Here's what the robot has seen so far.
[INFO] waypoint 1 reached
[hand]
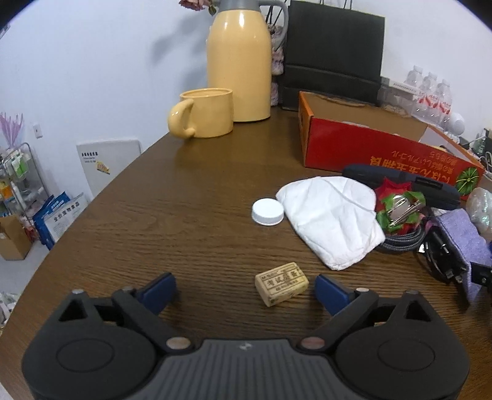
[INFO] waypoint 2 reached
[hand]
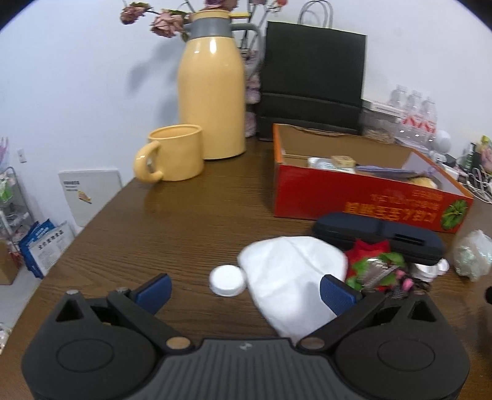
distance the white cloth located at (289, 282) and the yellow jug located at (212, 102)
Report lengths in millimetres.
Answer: ~352 mm
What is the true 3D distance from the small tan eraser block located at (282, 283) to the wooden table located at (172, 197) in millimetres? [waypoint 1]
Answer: ~159 mm
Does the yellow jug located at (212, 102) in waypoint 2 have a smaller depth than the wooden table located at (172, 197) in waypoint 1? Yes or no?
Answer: No
